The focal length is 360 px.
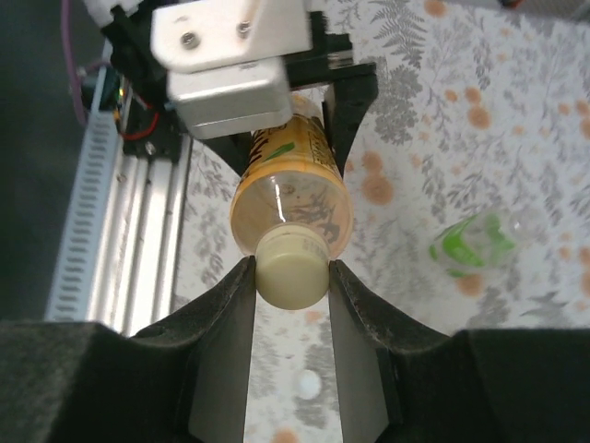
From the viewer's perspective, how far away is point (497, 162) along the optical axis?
0.549 metres

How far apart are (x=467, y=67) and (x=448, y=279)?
1.175ft

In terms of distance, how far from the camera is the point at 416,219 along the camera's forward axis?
0.500 metres

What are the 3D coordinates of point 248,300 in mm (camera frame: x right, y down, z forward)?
(-16, 26, 118)

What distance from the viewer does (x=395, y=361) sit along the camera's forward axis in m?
0.052

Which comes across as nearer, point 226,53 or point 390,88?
point 226,53

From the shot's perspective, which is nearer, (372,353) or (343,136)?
(372,353)

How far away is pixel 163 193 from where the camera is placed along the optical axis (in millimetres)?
457

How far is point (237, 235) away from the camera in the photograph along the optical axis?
17.7 cm

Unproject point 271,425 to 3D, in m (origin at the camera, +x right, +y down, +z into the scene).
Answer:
(-0.028, 0.229, 0.400)

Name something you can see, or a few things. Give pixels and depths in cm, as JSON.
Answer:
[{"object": "bottle", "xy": [290, 189], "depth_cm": 16.5}, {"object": "pale yellow cap", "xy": [292, 269], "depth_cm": 14.0}]

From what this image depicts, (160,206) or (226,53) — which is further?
(160,206)

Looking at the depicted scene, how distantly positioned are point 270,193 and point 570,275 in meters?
0.539

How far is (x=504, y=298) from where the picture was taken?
19.18 inches

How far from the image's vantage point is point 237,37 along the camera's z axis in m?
0.127

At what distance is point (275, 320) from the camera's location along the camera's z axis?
43.3 centimetres

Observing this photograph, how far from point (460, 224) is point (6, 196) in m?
0.535

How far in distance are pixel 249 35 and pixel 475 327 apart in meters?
0.471
